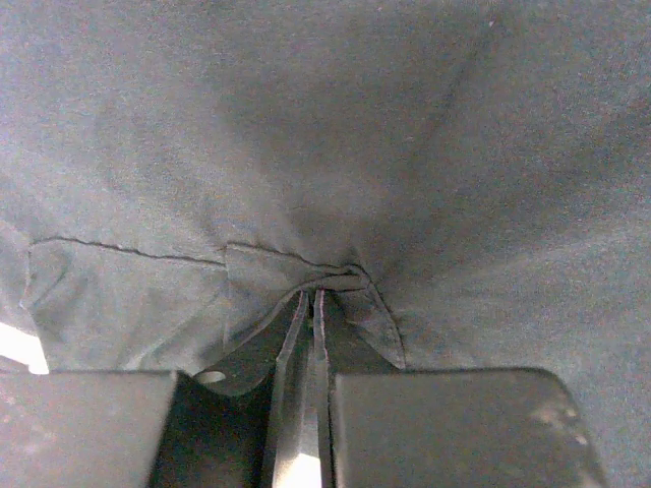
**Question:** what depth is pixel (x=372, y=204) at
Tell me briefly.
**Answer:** About 12.8 cm.

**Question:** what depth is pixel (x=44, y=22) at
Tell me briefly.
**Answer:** About 13.7 cm.

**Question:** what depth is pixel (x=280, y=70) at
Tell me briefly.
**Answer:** About 12.0 cm.

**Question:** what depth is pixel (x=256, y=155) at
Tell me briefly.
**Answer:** About 13.5 cm.

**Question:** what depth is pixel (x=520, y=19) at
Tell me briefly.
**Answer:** About 9.3 cm.

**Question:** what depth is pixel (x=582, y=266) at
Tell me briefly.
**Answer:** About 11.2 cm.

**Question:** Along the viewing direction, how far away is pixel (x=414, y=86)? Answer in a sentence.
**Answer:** Its depth is about 10.9 cm.

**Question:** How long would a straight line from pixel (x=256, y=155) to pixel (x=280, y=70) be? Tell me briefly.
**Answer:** roughly 2.8 cm

